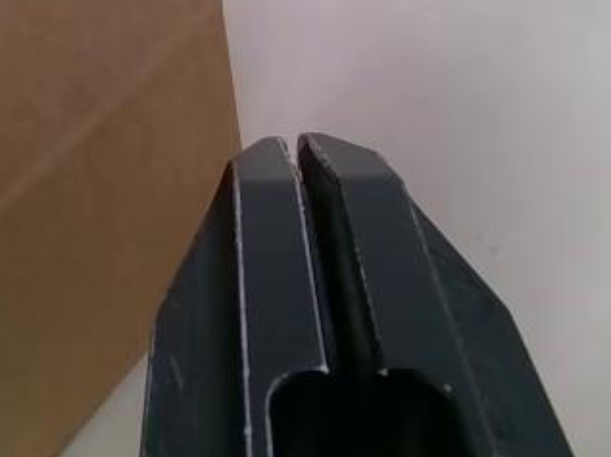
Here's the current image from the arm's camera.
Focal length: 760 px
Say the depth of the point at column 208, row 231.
8.9 cm
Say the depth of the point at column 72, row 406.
12.9 cm
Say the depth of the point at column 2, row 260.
9.7 cm
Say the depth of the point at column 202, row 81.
11.6 cm
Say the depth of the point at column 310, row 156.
10.6 cm
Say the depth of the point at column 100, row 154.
10.4 cm
